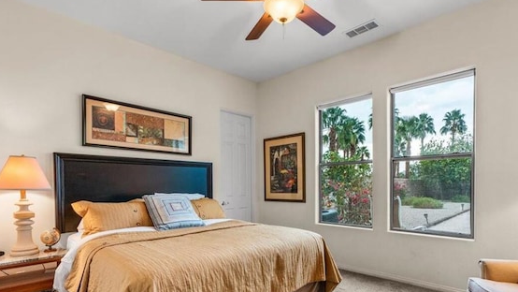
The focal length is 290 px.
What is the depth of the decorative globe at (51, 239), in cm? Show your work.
Edge pixels: (52, 228), (52, 251)
Actual size ≈ 21.5 cm
Size in the image = 251 − 228 = 23 px
Depth = focal length × actual size ÷ size in the image = 290 × 21.5 ÷ 23 = 271.1 cm
